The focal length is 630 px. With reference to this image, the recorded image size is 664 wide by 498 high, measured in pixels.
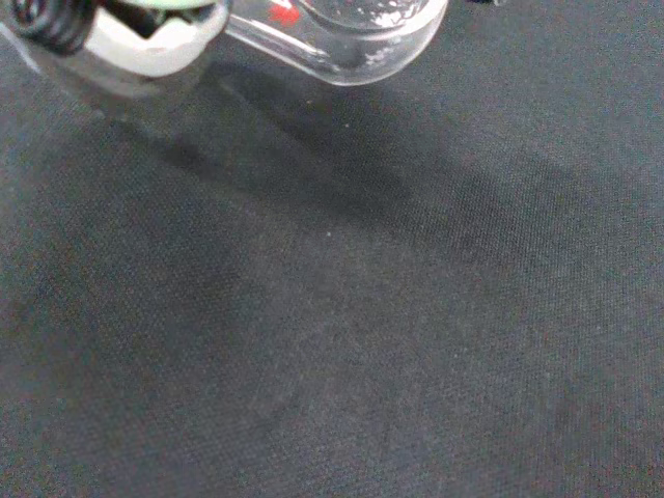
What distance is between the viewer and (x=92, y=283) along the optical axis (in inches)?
4.23

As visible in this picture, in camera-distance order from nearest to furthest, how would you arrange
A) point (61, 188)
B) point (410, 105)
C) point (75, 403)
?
1. point (75, 403)
2. point (61, 188)
3. point (410, 105)

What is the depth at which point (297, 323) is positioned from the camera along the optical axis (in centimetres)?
11.3

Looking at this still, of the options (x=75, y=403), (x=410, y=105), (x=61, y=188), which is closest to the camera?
(x=75, y=403)

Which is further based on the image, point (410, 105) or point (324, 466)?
point (410, 105)

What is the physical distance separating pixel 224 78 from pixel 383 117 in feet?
0.123

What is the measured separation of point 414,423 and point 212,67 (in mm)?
90

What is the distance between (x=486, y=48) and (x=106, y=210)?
114mm

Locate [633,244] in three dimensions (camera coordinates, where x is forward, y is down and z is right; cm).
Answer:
(14.6, -0.1, 6.8)

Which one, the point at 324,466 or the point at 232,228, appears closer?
the point at 324,466

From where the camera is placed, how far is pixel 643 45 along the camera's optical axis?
7.87 inches

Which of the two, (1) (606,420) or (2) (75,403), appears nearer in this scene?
(2) (75,403)

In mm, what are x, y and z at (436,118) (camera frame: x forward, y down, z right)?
(155, -32, 25)

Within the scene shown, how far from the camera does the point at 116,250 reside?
11.2 centimetres

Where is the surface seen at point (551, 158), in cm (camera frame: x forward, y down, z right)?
(15.7, -2.3, 5.3)

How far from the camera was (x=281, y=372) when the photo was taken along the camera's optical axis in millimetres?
107

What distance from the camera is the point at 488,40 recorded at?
179 millimetres

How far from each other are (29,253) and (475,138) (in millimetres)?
101

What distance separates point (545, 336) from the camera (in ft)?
0.409

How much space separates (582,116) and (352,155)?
0.070 metres

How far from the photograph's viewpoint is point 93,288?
107 mm

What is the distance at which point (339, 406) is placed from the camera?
10.6 cm
